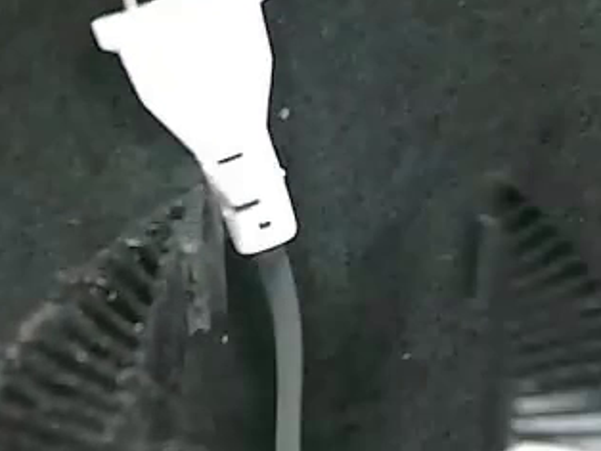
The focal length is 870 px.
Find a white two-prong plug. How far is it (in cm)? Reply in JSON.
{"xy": [192, 46], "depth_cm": 11.4}
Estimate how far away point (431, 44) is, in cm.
13.6
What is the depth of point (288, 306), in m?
0.14
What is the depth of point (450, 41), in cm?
13.7
